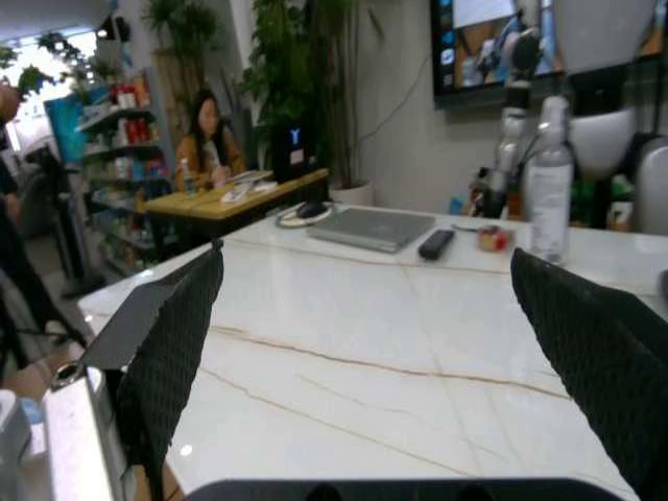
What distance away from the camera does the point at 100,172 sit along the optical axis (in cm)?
365.5

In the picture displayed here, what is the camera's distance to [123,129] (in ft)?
9.052

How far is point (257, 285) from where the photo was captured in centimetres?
73.1

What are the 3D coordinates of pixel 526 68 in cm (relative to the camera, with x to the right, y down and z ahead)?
(47.7, -33.7, 82.6)

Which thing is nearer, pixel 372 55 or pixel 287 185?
pixel 287 185

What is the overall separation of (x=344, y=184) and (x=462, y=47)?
1225mm

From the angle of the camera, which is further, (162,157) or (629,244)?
(162,157)

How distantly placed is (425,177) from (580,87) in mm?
1977

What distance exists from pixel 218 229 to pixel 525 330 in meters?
1.391

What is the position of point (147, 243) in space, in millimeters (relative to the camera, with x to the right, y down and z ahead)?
(-1575, -48, 2851)

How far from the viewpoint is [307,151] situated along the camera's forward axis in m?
2.040

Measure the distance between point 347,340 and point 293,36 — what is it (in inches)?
102.46

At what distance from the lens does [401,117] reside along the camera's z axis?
2.773m

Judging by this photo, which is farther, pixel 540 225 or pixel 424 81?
pixel 424 81

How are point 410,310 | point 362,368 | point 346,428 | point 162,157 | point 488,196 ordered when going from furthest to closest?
1. point 162,157
2. point 488,196
3. point 410,310
4. point 362,368
5. point 346,428

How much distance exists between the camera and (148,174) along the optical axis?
283.7cm

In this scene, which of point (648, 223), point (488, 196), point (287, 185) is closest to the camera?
point (648, 223)

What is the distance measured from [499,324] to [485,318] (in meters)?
0.022

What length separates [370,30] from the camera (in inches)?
109.65

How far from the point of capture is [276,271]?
0.781 m

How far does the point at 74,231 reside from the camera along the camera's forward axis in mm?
3451

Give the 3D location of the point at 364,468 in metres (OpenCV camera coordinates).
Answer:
(0.031, 0.160, 0.330)

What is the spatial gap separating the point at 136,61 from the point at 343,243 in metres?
4.111
